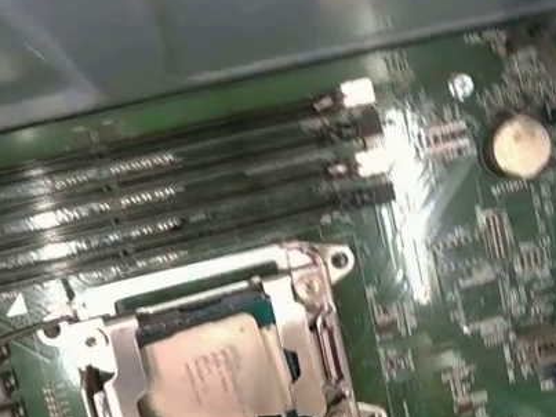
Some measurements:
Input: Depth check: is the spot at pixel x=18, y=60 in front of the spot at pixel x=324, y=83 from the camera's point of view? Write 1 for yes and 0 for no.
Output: 1
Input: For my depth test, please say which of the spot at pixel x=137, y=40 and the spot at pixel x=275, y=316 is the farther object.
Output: The spot at pixel x=275, y=316.
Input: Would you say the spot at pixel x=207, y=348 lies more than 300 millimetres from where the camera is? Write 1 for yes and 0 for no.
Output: 0
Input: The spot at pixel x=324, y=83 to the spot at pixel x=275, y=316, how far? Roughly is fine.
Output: 75 millimetres.
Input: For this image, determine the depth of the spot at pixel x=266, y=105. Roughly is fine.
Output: 174 millimetres.
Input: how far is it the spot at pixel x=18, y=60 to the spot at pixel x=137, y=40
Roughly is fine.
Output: 26 millimetres.
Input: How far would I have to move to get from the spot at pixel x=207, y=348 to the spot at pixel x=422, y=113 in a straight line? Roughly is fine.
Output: 102 millimetres.
